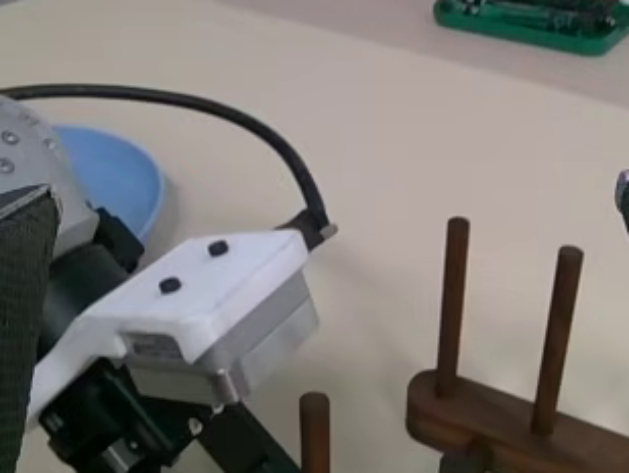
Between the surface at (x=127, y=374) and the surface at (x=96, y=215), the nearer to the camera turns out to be the surface at (x=127, y=374).
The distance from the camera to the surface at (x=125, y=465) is 22.6 cm.
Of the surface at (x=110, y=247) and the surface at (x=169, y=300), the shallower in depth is the surface at (x=169, y=300).
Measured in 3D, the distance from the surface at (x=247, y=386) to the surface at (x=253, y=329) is 1.4 cm.
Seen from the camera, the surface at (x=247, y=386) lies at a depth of 20.5 cm.
